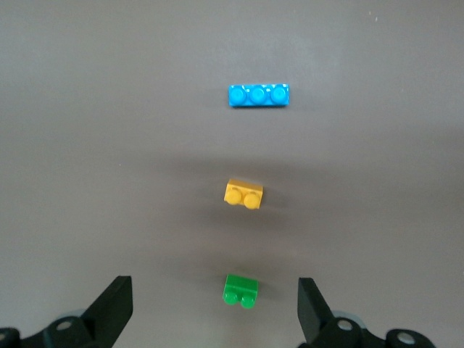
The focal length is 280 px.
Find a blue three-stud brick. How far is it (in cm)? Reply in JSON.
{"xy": [242, 94], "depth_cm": 42.6}
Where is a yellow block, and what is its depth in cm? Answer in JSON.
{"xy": [241, 192], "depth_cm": 48.1}
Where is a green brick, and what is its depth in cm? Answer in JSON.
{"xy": [241, 289], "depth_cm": 52.6}
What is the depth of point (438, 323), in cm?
55.1
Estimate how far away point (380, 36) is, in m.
0.44
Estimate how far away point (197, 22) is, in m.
0.45
